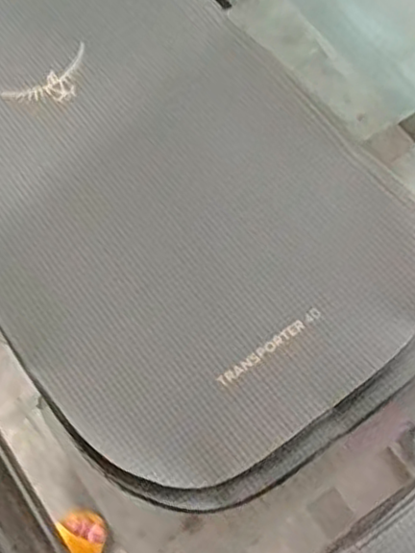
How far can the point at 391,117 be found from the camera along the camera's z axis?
0.658m

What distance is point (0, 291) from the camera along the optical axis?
0.548 m

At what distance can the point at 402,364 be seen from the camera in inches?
21.24

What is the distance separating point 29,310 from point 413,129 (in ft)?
1.262

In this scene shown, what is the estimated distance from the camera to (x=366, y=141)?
638 millimetres

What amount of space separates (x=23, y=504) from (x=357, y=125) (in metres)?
0.438

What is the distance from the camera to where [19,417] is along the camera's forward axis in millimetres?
1226

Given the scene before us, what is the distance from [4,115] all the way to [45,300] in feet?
0.569

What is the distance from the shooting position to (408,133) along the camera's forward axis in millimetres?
650

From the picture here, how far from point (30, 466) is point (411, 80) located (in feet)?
2.945

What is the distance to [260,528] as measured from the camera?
51.2 centimetres

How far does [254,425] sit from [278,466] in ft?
0.113

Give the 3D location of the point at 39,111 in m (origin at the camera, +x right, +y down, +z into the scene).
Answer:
(-0.149, -0.144, 0.611)

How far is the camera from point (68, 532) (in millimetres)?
1140

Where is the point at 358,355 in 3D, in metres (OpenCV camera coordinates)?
(0.116, 0.062, 0.535)

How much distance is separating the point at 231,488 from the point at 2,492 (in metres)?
0.174

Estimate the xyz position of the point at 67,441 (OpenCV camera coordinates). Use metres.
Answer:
(-0.107, 0.126, 0.515)

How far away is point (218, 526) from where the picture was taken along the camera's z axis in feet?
1.670
